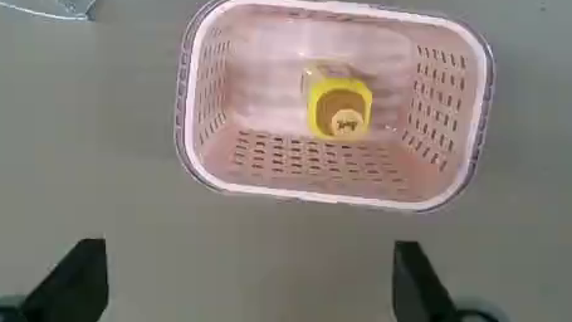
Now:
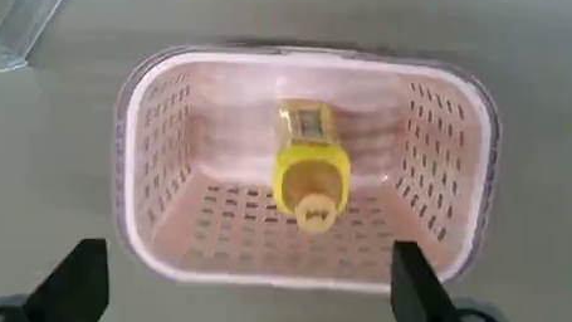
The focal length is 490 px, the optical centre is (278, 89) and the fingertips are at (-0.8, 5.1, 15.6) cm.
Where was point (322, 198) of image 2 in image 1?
[351, 113]
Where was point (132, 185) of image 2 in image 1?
[192, 106]
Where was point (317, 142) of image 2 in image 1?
[344, 78]
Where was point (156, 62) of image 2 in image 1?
[219, 2]
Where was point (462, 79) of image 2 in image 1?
[465, 29]
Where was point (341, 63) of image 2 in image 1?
[368, 11]
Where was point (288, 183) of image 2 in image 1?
[321, 107]
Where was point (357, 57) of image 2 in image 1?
[382, 8]
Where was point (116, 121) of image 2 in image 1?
[182, 50]
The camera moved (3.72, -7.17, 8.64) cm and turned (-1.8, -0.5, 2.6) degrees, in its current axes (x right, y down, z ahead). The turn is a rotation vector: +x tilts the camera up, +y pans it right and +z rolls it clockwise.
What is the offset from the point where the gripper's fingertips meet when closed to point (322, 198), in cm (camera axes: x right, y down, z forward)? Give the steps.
Same point in image 1: (351, 113)
Lens distortion: small
Without the rotation = (351, 113) rotated by (1.8, 0.5, -2.6) degrees = (356, 94)
Shift in y = 94 - 198 = -104 px
Pixels from centre = 94 - 89 = 5 px
Depth = (focal length · move down - pixels from centre · move ahead) / shift = (490 · (-7.17) - 5 · 8.64) / (-104) = (-3513.3 - 43.2) / (-104) = -3556.5 / (-104) = 34.2 cm
Right of the camera = (x - centre x) · depth / focal length = (322 - 278) · 34.2 / 490 = 3.1 cm
Down from the camera = (y - centre y) · depth / focal length = (198 - 89) · 34.2 / 490 = 7.6 cm
From the fingertips = (right, down, depth) - fingertips = (3.1, 7.6, 34.2) - (-0.8, 5.1, 15.6) = (3.9, 2.5, 18.6) cm
Between the fingers? no
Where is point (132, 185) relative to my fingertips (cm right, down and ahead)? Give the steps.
Same point in image 1: (192, 106)
Lens distortion: small
Without the rotation = (192, 106) rotated by (1.8, 0.5, -2.6) degrees = (197, 94)
Shift in y = 94 - 185 = -91 px
Pixels from centre = 94 - 89 = 5 px
Depth = (focal length · move down - pixels from centre · move ahead) / shift = (490 · (-7.17) - 5 · 8.64) / (-91) = (-3513.3 - 43.2) / (-91) = -3556.5 / (-91) = 39.1 cm
Right of the camera = (x - centre x) · depth / focal length = (132 - 278) · 39.1 / 490 = -11.7 cm
Down from the camera = (y - centre y) · depth / focal length = (185 - 89) · 39.1 / 490 = 7.7 cm
From the fingertips = (right, down, depth) - fingertips = (-11.7, 7.7, 39.1) - (-0.8, 5.1, 15.6) = (-10.9, 2.6, 23.5) cm
Between the fingers? no
